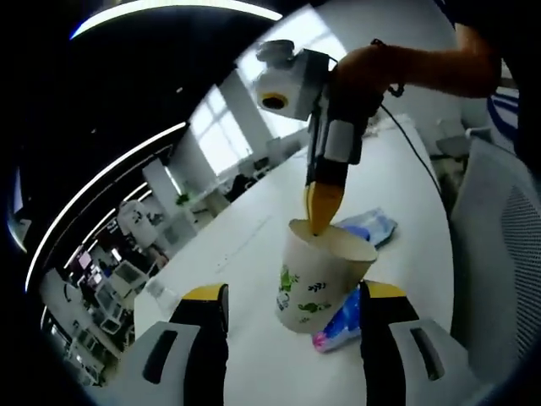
1. The surface at <295, 147> vs the pink-and-blue packet located at <338, 326>, which is nearer the lens?
pink-and-blue packet located at <338, 326>
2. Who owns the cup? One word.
Unknown
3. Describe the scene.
A wrist or gripper camera looks over a white table in a large, bright room with windows and strip lights. A patterned cup and some colorful packaging are on the table. A person's arm reaches in from the upper right, holding a device with a yellow tip at the cup.
4. Depth-wise, the long white table located at <397, 182> or the surface at <228, 153>: which comes first?
long white table located at <397, 182>
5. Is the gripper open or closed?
The gripper at the bottom of the view is open.
